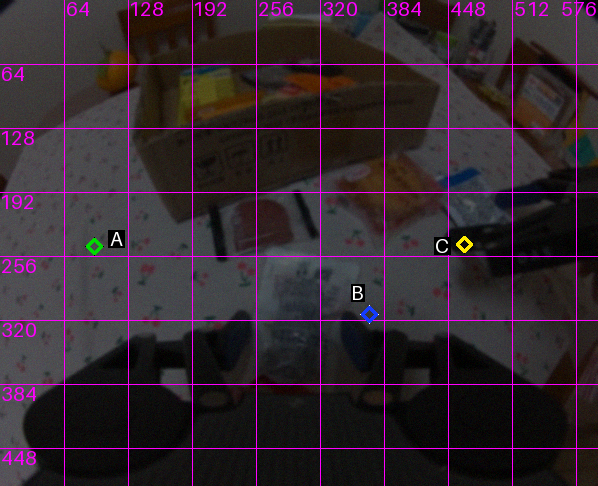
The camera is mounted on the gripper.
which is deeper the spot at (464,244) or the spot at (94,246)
spot at (94,246)
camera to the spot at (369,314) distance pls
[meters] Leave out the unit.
0.166
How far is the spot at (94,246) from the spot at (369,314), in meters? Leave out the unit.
0.222
